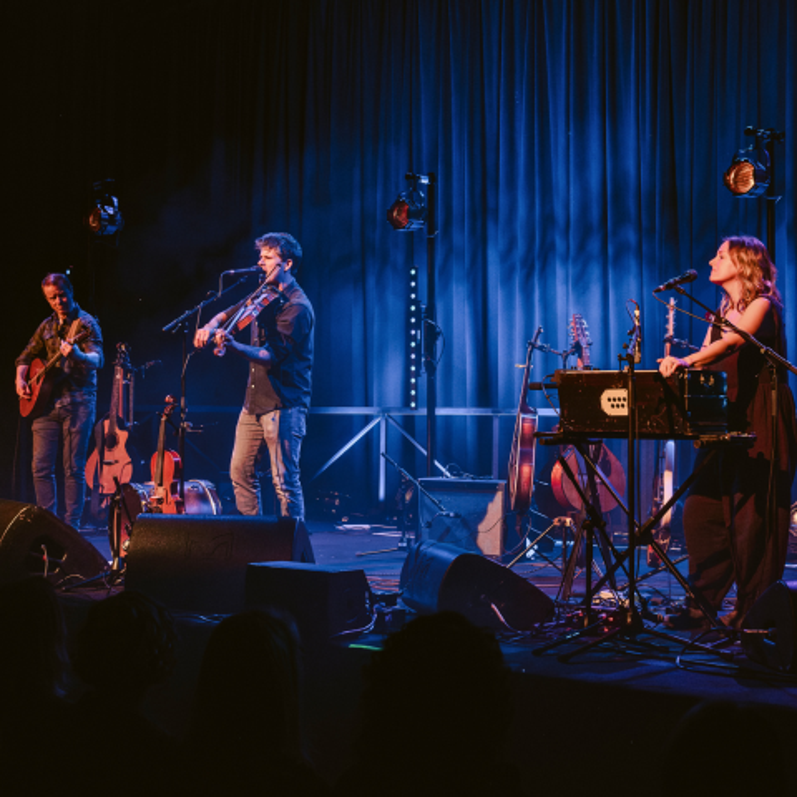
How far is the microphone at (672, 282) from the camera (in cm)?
360.5
